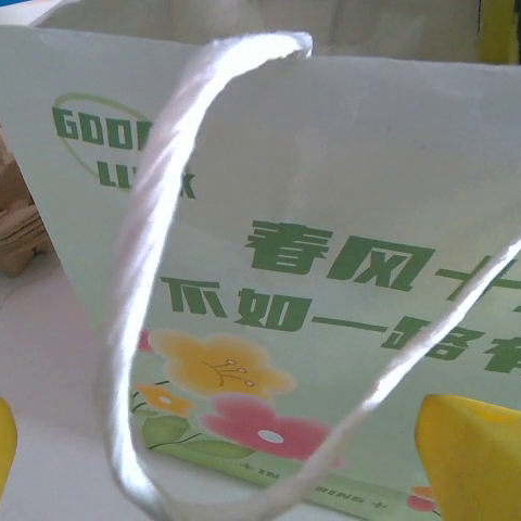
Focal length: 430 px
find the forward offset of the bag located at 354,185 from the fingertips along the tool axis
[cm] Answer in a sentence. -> The approach-axis offset between the TCP and the bag located at 354,185 is 1.9cm.
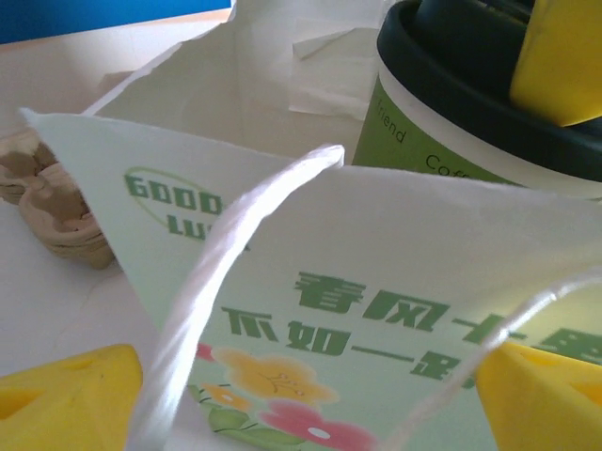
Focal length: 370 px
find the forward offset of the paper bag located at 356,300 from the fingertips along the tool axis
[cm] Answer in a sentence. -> The approach-axis offset between the TCP and the paper bag located at 356,300 is 1.1cm.
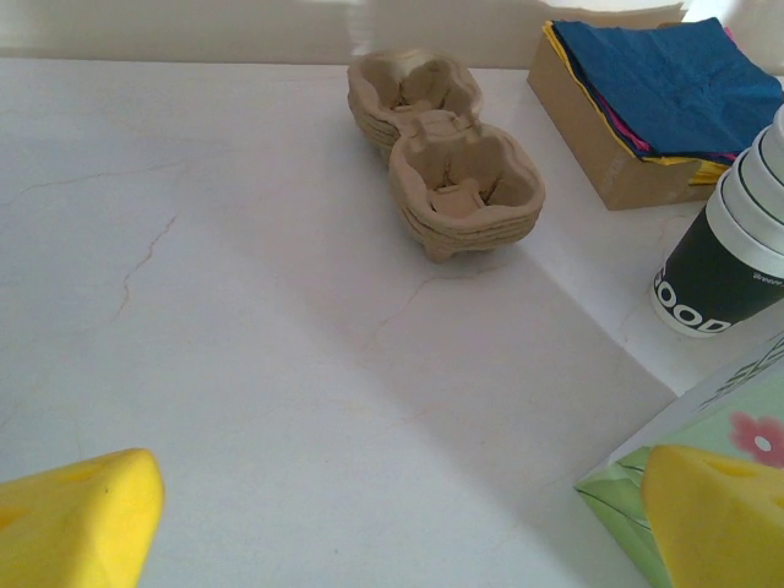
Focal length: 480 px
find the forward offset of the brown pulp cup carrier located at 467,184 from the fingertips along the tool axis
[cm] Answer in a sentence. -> The approach-axis offset between the TCP and the brown pulp cup carrier located at 467,184 is 32.7cm.
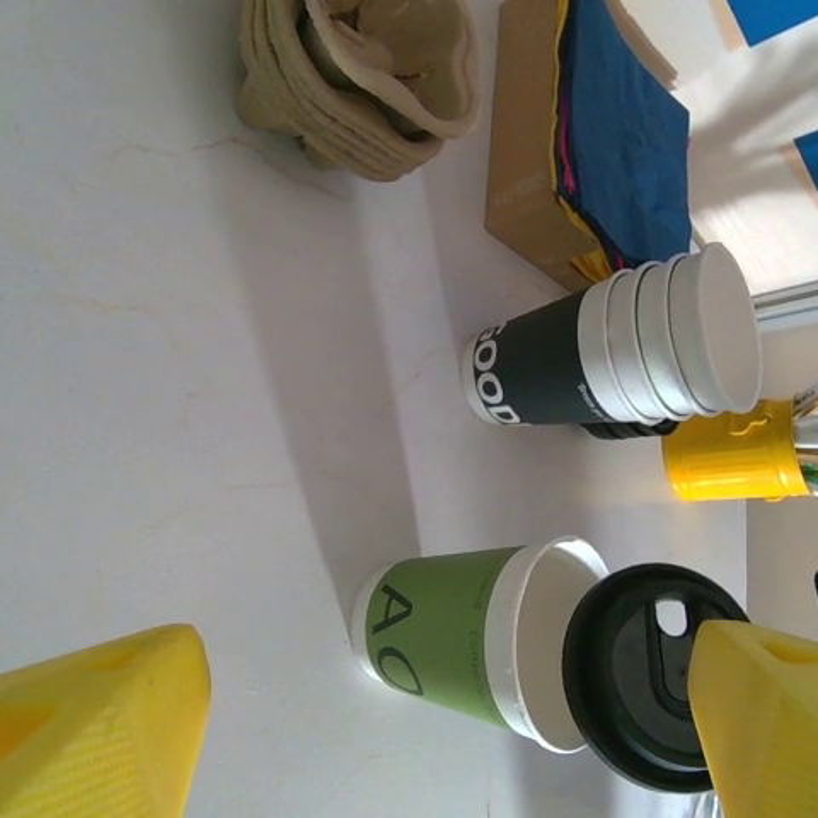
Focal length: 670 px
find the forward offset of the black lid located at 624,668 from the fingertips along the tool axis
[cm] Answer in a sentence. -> The approach-axis offset between the TCP and the black lid located at 624,668 is 11.8cm.
